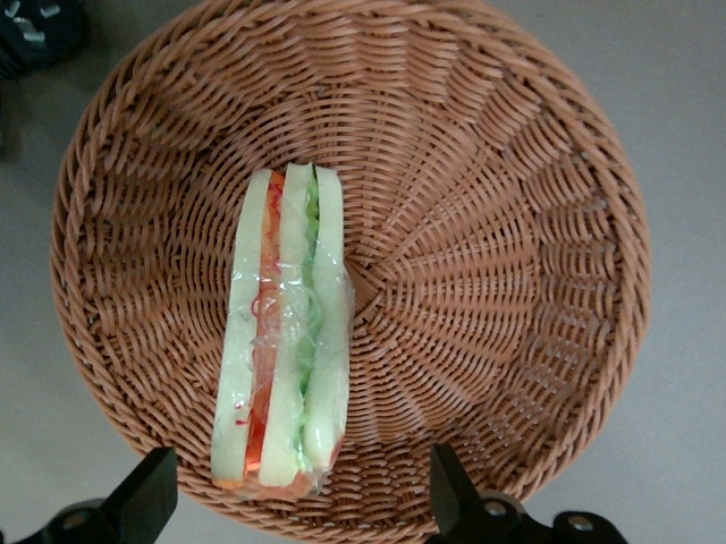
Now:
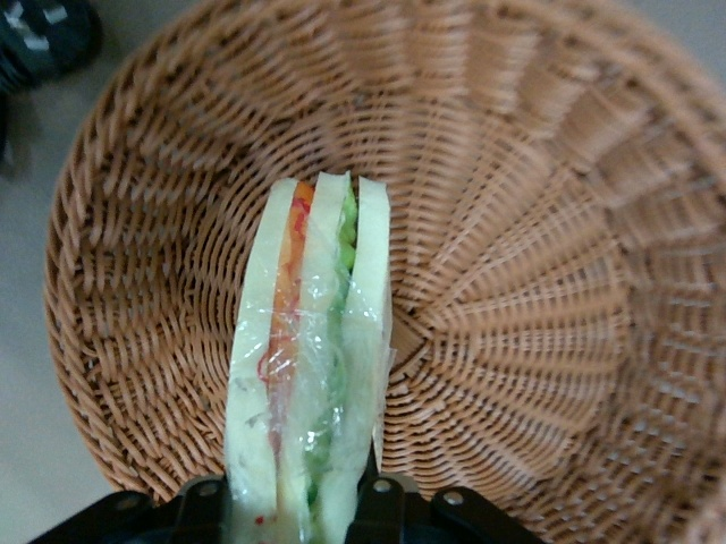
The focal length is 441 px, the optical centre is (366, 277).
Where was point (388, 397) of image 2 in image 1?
[351, 338]
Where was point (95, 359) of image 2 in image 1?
[96, 315]
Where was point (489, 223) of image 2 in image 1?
[428, 192]
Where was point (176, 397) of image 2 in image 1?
[166, 350]
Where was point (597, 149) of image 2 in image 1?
[507, 132]
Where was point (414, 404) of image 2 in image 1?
[372, 343]
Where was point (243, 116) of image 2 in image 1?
[223, 103]
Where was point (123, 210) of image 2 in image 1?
[119, 184]
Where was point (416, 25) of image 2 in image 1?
[366, 31]
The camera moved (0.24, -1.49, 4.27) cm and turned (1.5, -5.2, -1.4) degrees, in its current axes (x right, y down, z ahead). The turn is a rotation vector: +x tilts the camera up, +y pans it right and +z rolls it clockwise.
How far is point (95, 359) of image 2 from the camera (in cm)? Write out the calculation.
Same point in image 1: (96, 315)
Lens distortion: small
Without the rotation = (96, 315) rotated by (-1.5, 5.2, 1.4) degrees = (147, 319)
Parallax in x = 147 - 95 = 52 px
Pixels from centre = 147 - 366 = -219 px
Depth = (focal length * move right - pixels from centre * move ahead) / parallax = (441 * 0.24 - (-219) * 4.27) / 52 = (105.84 - (-935.13)) / 52 = 1040.97 / 52 = 20.0 cm
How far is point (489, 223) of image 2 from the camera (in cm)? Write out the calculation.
Same point in image 1: (428, 192)
Lens distortion: small
Without the rotation = (428, 192) rotated by (-1.5, 5.2, 1.4) degrees = (471, 205)
Parallax in x = 471 - 489 = -18 px
Pixels from centre = 471 - 366 = 105 px
Depth = (focal length * move right - pixels from centre * move ahead) / parallax = (441 * 0.24 - 105 * 4.27) / (-18) = (105.84 - 448.35) / (-18) = -342.51 / (-18) = 19.0 cm
